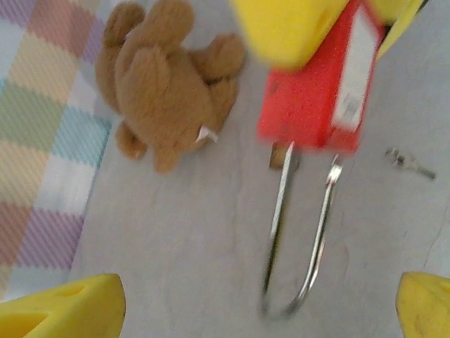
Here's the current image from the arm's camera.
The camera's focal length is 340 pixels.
Robot hand: nearer to the padlock at column 315, row 104 or to the key at column 404, row 161?
A. the key B. the padlock
-> B.
